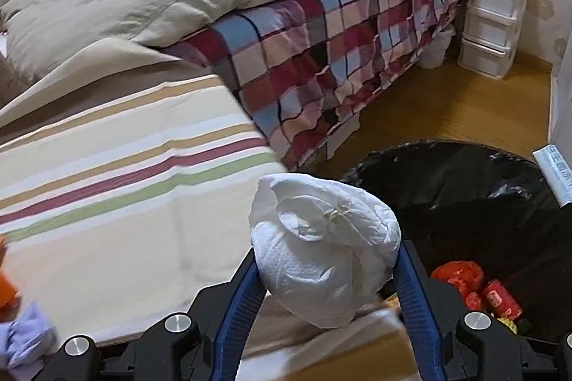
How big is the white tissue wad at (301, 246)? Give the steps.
Actual size: about 4.7 cm
Endpoints: (250, 232), (390, 273)
Size in pixels = sqrt((390 - 250)^2 + (273 - 232)^2) = 146 px
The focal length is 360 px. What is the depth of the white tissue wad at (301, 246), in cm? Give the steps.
Distance from the camera = focal length * actual size / size in pixels = 360 * 4.7 / 146 = 11.6 cm
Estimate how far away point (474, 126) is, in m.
1.367
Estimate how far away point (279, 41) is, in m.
0.593
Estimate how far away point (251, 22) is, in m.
0.537
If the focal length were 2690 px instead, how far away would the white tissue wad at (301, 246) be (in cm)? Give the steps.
Distance from the camera = focal length * actual size / size in pixels = 2690 * 4.7 / 146 = 86.6 cm
